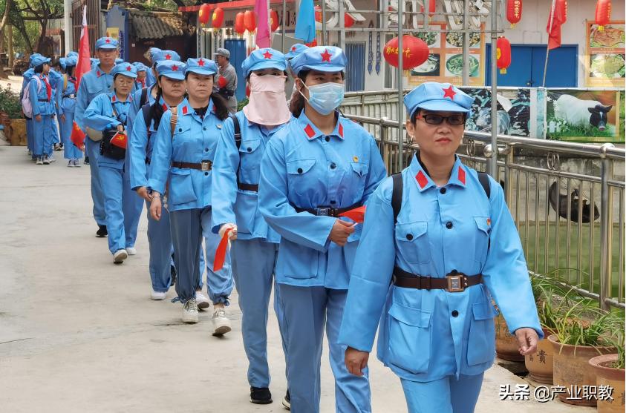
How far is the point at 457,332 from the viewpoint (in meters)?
3.81

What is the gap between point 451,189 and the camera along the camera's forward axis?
3.90 metres

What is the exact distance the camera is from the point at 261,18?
36.2 feet

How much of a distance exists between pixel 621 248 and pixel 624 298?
32 cm

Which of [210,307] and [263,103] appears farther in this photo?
[210,307]

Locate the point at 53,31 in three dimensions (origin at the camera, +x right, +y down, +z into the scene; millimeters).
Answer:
(-12149, -8192, 48875)

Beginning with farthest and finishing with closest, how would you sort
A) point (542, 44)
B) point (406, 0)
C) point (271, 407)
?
point (542, 44)
point (406, 0)
point (271, 407)

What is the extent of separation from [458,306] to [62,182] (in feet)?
44.8

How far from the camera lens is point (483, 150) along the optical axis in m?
7.61

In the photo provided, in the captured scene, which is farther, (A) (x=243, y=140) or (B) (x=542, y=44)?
(B) (x=542, y=44)

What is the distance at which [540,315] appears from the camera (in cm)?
656

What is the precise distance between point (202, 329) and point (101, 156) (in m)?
3.24

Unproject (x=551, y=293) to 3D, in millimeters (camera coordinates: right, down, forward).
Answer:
(1565, 570, 6863)

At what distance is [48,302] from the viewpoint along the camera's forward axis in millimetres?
8656

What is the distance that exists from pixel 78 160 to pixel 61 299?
34.9 feet

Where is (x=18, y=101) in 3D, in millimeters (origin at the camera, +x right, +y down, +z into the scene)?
(-6833, -2427, 24234)

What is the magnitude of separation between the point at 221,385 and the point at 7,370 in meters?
1.43

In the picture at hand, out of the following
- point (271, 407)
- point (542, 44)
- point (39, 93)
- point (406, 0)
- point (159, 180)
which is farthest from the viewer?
point (542, 44)

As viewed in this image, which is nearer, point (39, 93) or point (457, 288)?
point (457, 288)

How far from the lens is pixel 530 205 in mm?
7754

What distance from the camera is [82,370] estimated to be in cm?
666

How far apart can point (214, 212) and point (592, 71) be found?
87.2 ft

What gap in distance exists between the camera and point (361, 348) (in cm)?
393
